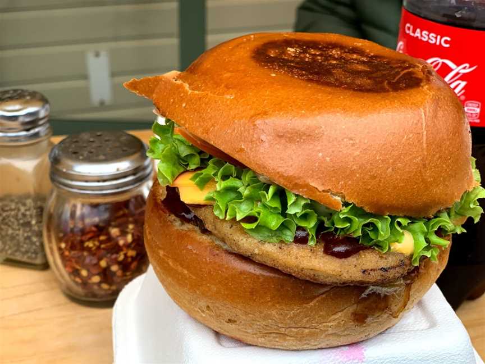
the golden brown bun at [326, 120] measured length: 140 millimeters
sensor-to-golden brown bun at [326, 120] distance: 360 millimeters
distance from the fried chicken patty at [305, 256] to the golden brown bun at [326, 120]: 56 millimeters
